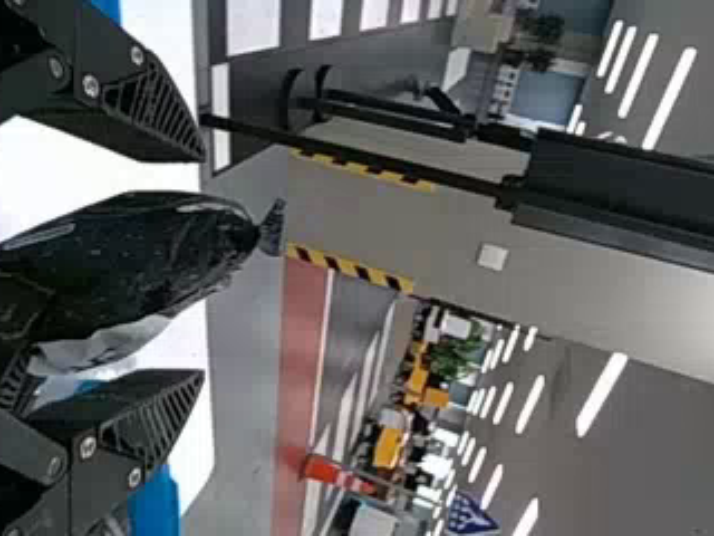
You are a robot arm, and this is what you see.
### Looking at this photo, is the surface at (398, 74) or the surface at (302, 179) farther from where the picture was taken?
The surface at (398, 74)

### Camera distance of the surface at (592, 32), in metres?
9.48 m

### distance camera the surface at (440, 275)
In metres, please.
2.60 m

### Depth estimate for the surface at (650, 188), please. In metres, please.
1.43 m

